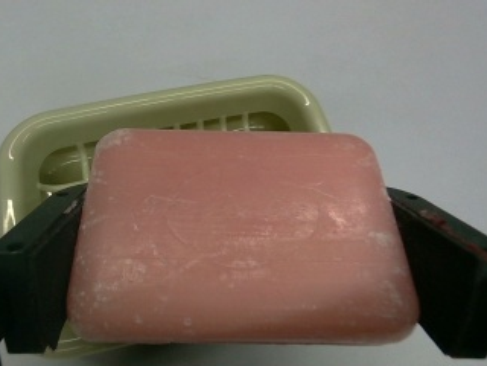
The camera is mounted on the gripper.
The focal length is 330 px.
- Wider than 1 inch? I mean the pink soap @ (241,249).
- yes
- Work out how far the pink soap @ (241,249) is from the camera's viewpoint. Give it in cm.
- 6.9 centimetres
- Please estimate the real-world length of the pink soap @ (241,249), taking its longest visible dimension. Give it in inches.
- 2.8 inches
